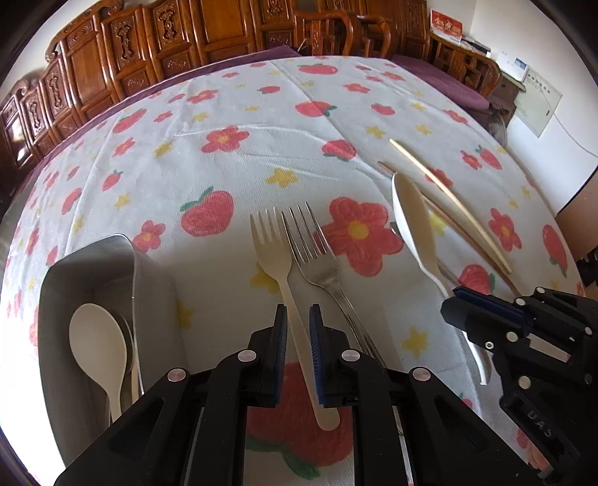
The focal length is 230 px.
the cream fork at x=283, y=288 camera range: 15.2 centimetres
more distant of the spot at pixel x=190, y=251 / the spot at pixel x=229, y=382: the spot at pixel x=190, y=251
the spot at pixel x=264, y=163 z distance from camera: 20.8 centimetres
